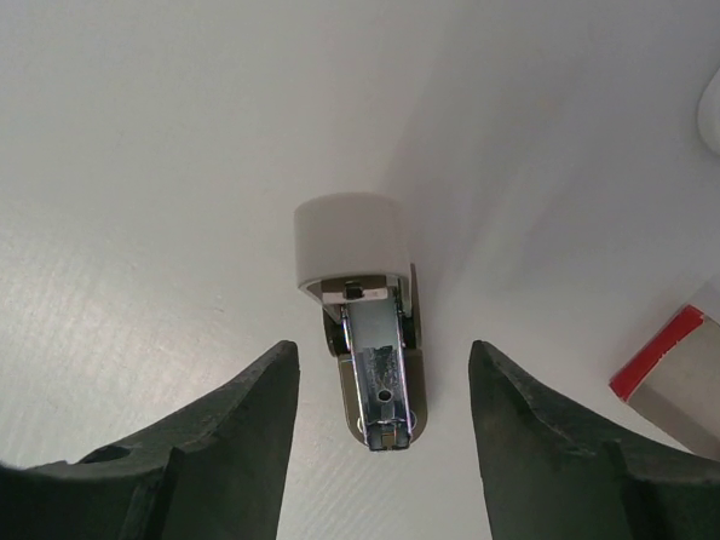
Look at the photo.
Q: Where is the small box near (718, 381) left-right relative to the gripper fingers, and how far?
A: right by 4.5 inches
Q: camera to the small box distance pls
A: 7.0 inches
